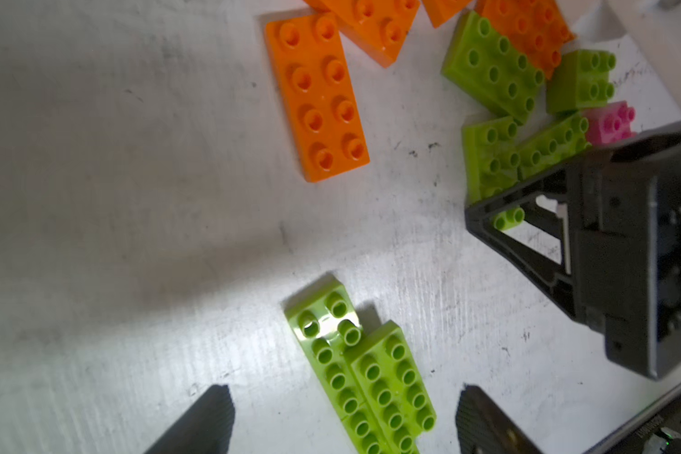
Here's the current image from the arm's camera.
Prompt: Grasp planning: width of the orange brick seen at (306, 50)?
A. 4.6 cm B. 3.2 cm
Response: B

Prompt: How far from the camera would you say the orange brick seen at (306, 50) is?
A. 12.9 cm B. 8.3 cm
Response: A

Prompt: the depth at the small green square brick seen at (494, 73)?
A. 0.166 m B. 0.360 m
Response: A

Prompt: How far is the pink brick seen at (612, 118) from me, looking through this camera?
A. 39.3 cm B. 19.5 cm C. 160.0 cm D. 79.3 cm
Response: B

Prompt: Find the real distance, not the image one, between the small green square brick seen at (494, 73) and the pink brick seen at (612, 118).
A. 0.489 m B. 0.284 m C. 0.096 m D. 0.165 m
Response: C

